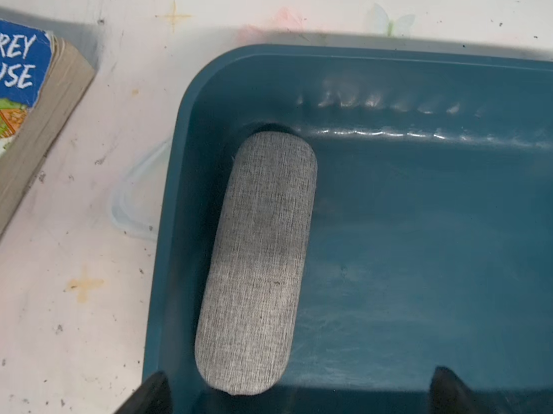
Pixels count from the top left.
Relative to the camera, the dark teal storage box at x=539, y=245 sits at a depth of 25.6 cm.
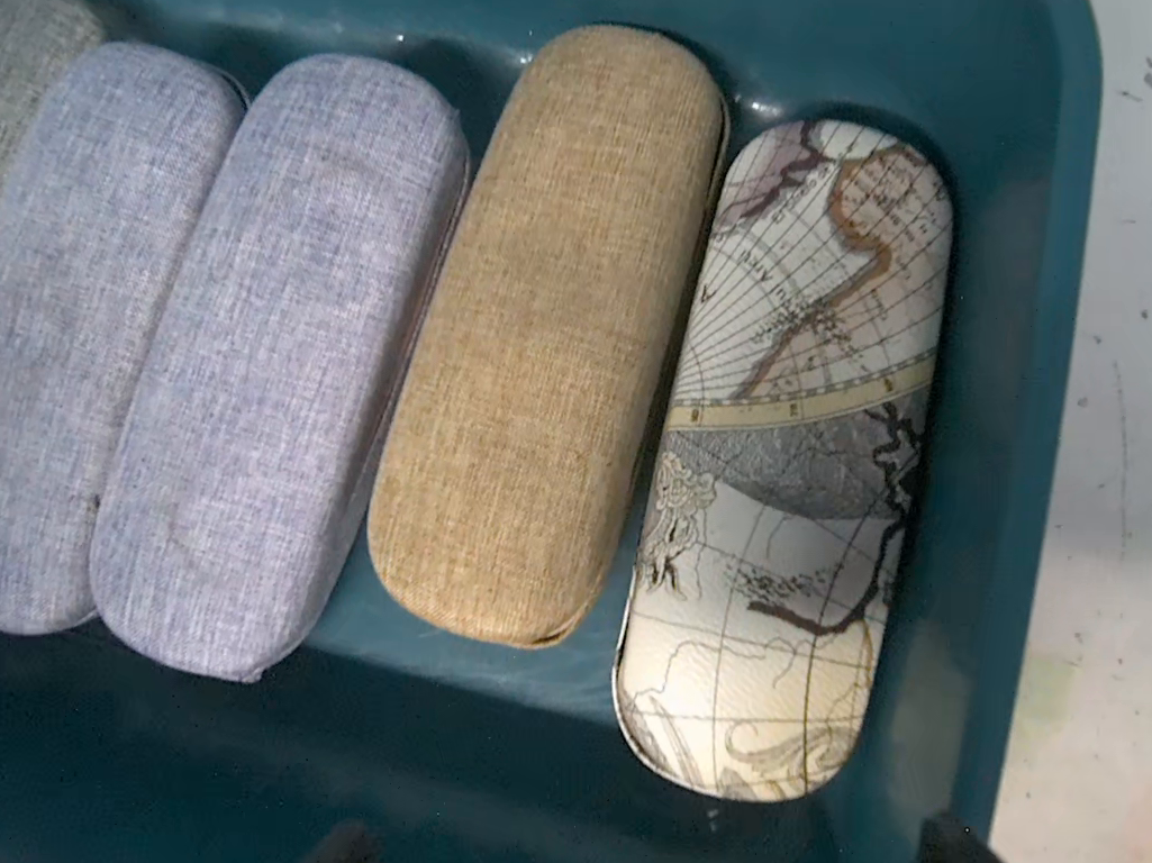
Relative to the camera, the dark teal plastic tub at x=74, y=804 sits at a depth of 18.6 cm.
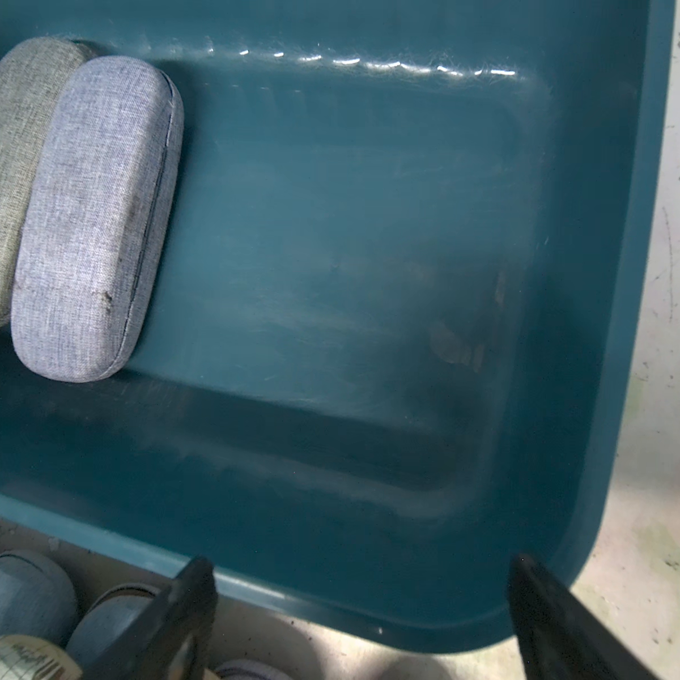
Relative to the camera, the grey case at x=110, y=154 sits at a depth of 18.6 cm.
